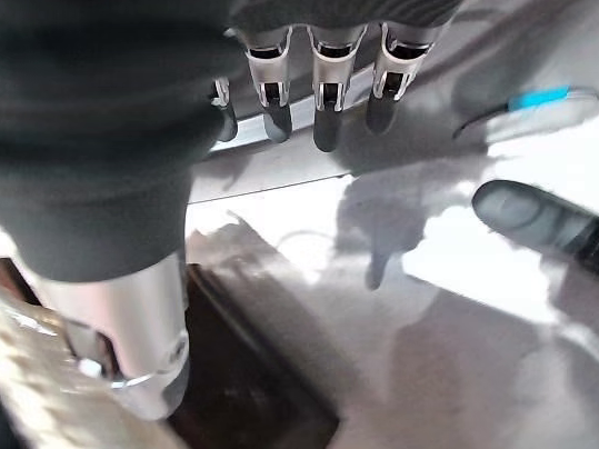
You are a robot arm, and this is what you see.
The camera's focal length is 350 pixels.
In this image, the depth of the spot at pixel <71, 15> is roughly 4 centimetres.
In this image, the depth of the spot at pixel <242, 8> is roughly 7 centimetres.
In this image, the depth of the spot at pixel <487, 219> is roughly 43 centimetres.
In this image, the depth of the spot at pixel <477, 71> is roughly 21 centimetres.
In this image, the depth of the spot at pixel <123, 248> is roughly 6 centimetres.
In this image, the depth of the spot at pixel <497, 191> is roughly 42 centimetres.
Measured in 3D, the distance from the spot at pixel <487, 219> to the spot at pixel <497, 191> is 3 centimetres.
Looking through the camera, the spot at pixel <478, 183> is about 45 centimetres away.
